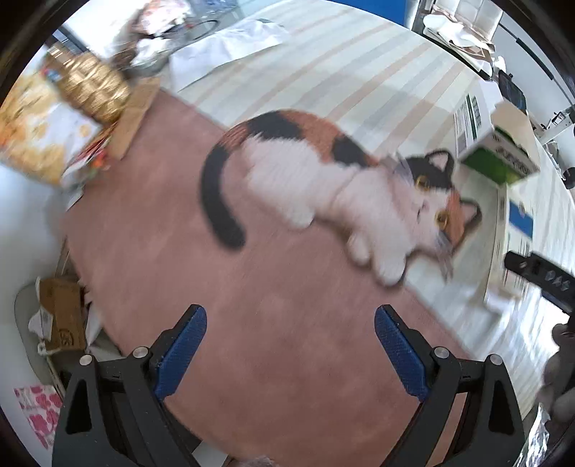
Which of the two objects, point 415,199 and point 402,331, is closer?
point 402,331

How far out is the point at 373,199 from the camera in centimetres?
19.1

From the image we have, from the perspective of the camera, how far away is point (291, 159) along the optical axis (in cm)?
20.6

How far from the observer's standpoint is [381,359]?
0.170m

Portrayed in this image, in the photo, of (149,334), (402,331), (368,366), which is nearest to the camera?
(402,331)

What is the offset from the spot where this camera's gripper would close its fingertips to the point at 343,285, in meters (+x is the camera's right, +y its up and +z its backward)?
(0.049, -0.003, -0.055)

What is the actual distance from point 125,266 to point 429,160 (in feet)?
1.225

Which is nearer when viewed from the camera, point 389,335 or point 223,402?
point 389,335

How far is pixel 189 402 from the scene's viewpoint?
0.623ft

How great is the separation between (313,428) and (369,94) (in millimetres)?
379

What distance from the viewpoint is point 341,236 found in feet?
0.626

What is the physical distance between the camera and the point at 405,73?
0.202 metres

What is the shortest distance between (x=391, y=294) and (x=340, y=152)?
144 millimetres

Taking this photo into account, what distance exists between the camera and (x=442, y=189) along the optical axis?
18.1 cm

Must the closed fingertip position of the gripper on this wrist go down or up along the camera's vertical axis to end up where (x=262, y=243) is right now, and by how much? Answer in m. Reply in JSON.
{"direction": "up", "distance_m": 0.032}

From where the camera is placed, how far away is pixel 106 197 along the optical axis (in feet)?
0.783

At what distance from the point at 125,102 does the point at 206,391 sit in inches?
17.56

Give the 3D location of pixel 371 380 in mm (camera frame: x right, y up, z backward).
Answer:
(80, -133, -168)

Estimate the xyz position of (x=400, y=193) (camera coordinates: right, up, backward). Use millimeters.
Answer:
(108, 46, -188)

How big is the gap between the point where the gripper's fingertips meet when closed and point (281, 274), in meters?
0.064

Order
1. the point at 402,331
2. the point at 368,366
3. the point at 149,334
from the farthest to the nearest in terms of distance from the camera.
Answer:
the point at 149,334 → the point at 368,366 → the point at 402,331

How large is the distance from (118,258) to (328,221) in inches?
10.29

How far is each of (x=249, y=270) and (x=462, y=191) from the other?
237 mm

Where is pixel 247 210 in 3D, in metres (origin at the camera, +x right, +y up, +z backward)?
(-0.038, 0.029, -0.206)

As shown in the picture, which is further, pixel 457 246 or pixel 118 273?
pixel 118 273

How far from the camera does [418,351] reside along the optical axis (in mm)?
68

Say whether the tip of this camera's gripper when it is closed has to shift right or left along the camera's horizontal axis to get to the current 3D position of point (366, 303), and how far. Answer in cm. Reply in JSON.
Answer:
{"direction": "right", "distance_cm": 6.9}
